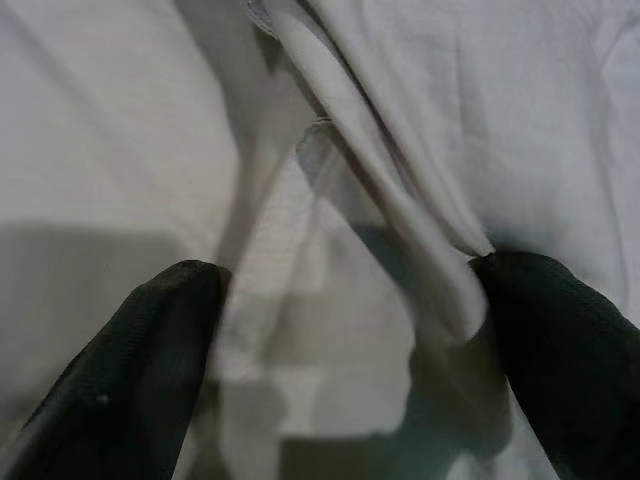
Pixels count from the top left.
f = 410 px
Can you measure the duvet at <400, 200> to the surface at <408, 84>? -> About 23 millimeters.
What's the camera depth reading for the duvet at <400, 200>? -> About 83 millimeters.
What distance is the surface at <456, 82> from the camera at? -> About 83 millimeters.
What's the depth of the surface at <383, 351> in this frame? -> About 93 millimeters.
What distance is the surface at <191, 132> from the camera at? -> About 111 millimeters.
